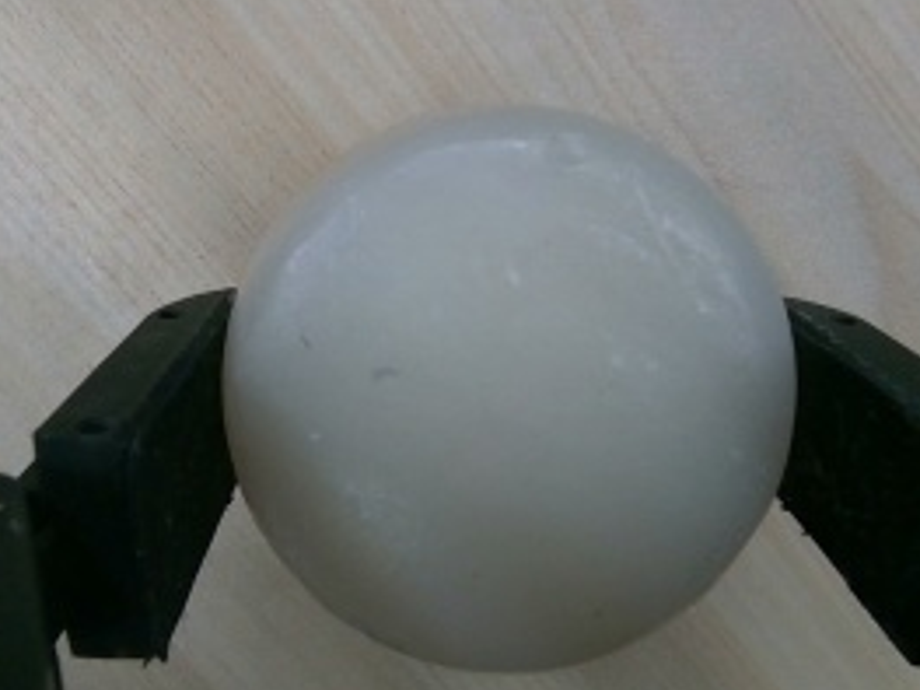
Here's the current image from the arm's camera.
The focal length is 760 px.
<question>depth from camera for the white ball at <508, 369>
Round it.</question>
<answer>0.08m</answer>
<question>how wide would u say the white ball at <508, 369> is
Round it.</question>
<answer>0.06m</answer>
